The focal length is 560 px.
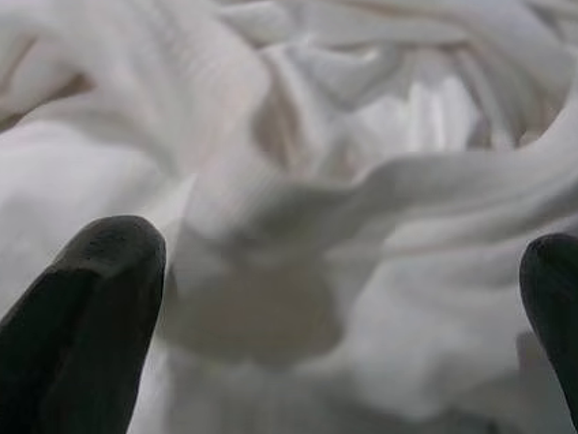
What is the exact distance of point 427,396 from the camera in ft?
0.365

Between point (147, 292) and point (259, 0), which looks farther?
point (259, 0)

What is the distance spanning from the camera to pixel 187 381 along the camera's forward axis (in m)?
0.113

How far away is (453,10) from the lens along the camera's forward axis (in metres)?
0.137

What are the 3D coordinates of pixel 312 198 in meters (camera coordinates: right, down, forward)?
(0.005, -0.003, 0.105)

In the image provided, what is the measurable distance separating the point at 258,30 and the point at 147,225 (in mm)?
58

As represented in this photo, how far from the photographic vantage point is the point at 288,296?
0.361 ft

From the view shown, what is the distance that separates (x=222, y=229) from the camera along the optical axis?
0.100 m

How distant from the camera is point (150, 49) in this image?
119 mm

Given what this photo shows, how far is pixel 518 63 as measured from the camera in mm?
136

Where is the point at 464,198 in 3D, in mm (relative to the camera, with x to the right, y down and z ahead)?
(37, -4, 115)

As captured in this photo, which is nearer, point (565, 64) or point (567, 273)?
point (567, 273)

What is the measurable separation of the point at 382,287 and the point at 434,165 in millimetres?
27

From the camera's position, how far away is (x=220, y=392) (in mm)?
114

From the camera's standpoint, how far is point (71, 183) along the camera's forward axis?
0.402ft

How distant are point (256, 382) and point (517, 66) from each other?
99 millimetres

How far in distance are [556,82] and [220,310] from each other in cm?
9.8

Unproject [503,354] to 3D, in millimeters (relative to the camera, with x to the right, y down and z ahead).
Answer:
(43, 28, 109)

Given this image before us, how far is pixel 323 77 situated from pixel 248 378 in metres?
0.068

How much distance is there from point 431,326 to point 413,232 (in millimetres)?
19

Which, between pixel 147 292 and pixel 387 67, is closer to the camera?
pixel 147 292
